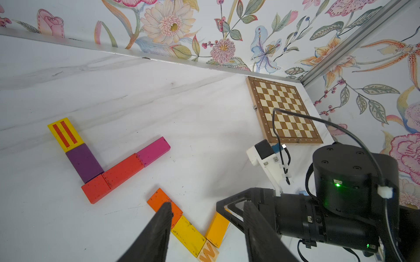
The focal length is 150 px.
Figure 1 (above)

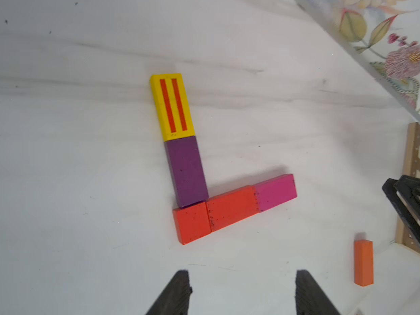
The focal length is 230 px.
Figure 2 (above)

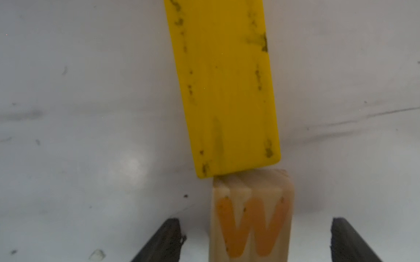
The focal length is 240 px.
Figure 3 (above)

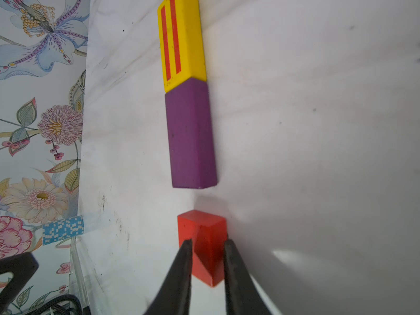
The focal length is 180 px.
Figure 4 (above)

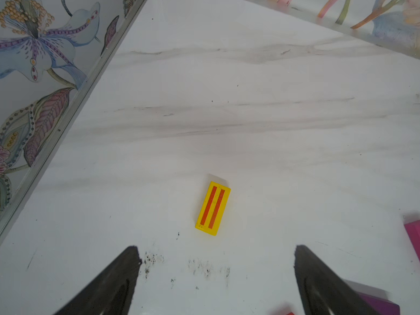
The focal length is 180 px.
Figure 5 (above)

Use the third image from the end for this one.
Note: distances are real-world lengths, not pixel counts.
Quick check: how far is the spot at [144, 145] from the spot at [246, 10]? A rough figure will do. Approximately 2 in.
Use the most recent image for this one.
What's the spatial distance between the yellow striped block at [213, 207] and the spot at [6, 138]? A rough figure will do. Approximately 12 in.
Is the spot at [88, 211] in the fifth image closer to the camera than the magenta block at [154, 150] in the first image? Yes.
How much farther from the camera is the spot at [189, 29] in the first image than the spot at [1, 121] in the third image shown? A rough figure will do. 13 in.
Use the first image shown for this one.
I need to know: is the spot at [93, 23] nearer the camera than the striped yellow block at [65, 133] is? No.
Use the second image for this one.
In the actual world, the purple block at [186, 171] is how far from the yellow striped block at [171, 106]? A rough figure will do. Approximately 2 in.
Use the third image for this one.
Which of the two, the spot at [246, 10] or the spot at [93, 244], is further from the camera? The spot at [93, 244].
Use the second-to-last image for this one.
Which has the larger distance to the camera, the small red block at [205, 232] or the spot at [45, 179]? The spot at [45, 179].
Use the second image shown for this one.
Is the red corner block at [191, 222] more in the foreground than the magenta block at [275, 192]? Yes.
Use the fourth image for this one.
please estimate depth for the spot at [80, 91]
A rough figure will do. Approximately 15 in.
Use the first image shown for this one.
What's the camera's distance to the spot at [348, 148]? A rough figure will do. Approximately 7 in.
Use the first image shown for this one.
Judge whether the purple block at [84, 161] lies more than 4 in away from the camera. Yes.
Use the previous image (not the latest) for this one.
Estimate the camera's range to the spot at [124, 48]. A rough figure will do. Approximately 8 in.
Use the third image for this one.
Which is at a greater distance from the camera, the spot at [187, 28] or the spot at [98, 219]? The spot at [98, 219].
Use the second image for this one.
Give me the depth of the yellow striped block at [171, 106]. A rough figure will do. Approximately 9 in.
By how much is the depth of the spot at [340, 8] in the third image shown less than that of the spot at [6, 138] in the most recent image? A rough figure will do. 7 in.
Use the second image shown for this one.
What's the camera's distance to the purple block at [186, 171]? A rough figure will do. Approximately 9 in.
